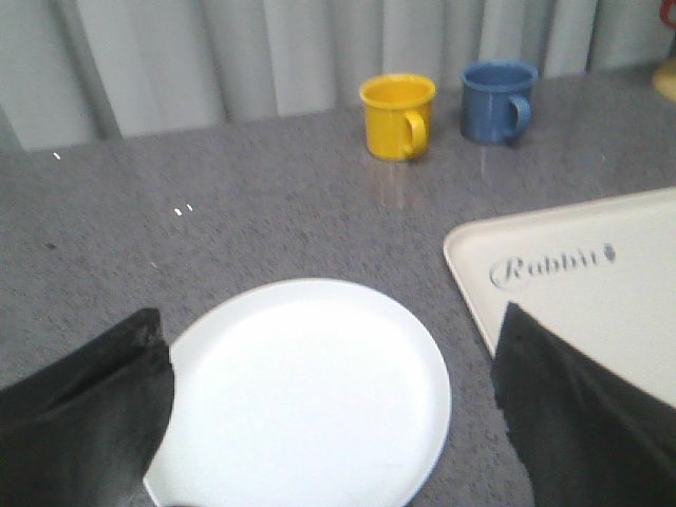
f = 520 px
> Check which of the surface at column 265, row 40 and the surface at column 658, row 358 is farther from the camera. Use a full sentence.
Checking the surface at column 265, row 40 against the surface at column 658, row 358, the farther from the camera turns out to be the surface at column 265, row 40.
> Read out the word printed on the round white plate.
The round white plate has no word on it; the word "Rabbit" is printed on the cream tray.
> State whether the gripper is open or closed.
open
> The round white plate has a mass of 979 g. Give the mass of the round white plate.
979 g
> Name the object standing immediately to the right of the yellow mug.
a blue mug
